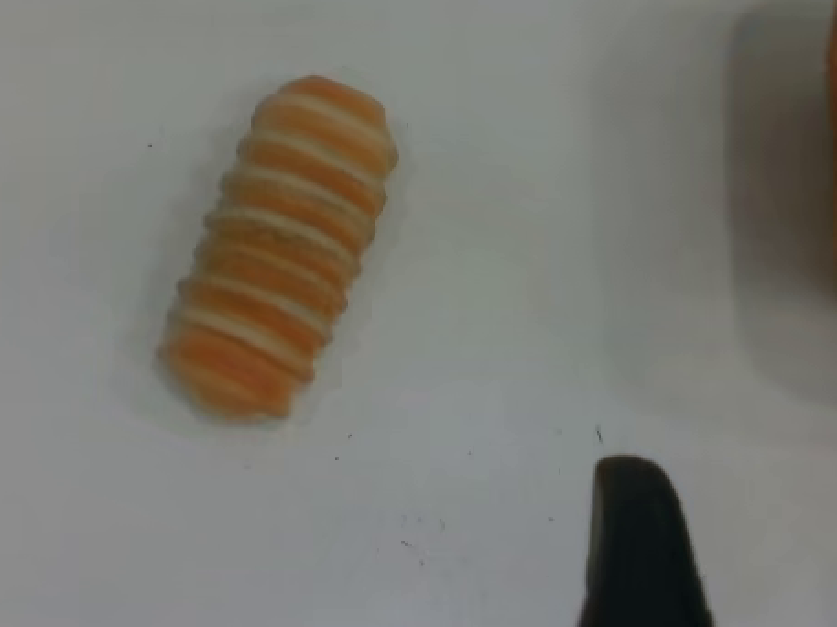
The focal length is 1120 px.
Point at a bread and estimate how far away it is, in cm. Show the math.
Pixel: (290, 228)
Endpoints: (216, 411), (346, 87)
Apparent size = √((346 − 216)² + (411 − 87)²) = 349 px
Actual size ≈ 14.6 cm
Distance from the camera = focal length × actual size / apparent size = 1120 × 14.6 / 349 = 46.9 cm
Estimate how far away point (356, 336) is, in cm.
46.2
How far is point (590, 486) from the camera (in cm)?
11.6
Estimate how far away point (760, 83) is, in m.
0.542
